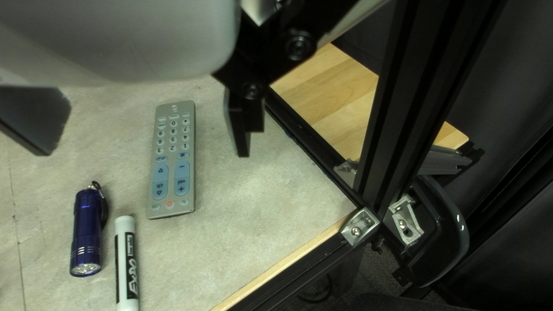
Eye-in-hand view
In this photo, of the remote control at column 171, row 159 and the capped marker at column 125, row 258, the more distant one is the remote control.
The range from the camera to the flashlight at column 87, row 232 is 294 millimetres.
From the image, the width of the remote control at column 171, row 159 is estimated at 48 millimetres.
